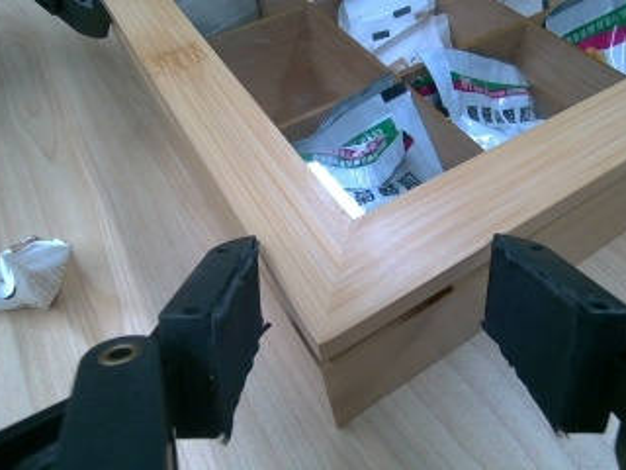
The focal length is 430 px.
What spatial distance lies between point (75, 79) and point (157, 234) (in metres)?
0.165

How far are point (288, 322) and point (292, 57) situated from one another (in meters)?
0.128

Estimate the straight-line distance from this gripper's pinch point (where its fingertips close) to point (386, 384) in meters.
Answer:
0.065

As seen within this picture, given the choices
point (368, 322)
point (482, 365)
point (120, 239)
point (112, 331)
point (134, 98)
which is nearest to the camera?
point (368, 322)

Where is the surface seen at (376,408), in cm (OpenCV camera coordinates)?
(2.5, 6.8, 16.6)

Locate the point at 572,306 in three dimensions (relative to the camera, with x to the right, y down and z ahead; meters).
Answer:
(0.042, 0.012, 0.066)

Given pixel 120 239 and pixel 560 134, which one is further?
pixel 120 239

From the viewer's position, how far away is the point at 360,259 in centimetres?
8.7

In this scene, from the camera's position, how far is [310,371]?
17.8cm

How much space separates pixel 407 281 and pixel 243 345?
34 millimetres

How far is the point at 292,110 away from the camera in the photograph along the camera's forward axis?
231 mm

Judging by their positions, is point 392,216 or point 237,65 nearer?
point 392,216

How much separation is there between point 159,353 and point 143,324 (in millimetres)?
143

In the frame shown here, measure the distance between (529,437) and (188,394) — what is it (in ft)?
0.464

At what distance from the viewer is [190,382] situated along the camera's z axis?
0.069 metres

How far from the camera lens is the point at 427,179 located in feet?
0.457

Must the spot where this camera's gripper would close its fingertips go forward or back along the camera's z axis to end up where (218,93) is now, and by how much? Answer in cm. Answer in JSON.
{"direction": "forward", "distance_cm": 1.8}

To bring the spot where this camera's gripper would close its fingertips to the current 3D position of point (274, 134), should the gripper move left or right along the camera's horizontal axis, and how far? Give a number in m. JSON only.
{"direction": "left", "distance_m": 0.026}

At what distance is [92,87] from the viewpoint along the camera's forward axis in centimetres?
30.4

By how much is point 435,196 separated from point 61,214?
219 millimetres

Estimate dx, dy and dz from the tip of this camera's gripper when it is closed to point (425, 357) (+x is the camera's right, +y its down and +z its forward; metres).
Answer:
(0.027, 0.040, 0.046)

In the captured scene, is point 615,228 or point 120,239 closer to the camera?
point 615,228

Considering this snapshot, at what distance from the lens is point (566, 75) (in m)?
0.168

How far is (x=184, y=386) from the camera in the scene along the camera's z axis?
6.9 centimetres

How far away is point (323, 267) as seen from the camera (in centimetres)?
8.7

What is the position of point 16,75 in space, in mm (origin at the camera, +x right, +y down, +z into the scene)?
(-214, -116, 321)

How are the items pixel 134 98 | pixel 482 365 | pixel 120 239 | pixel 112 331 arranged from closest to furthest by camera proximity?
pixel 482 365
pixel 112 331
pixel 120 239
pixel 134 98
